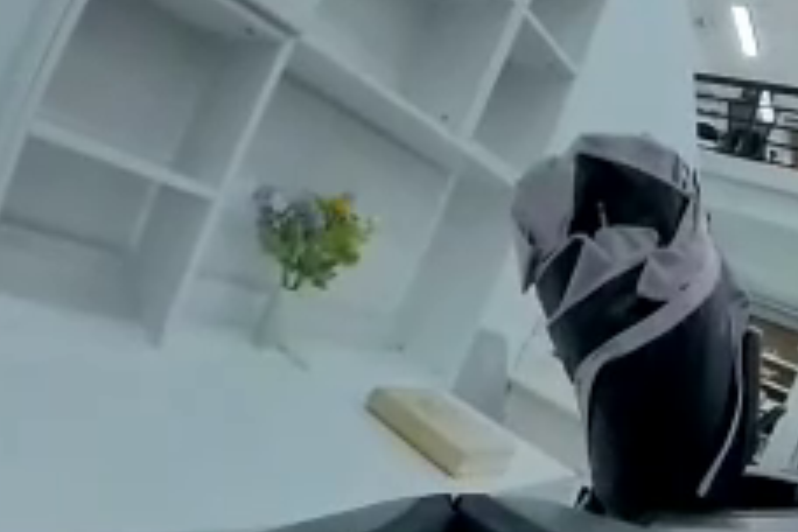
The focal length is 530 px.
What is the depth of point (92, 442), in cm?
45.4
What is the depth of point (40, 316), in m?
0.640
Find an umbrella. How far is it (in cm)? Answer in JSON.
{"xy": [645, 348], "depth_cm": 17.6}
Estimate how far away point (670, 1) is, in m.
2.182
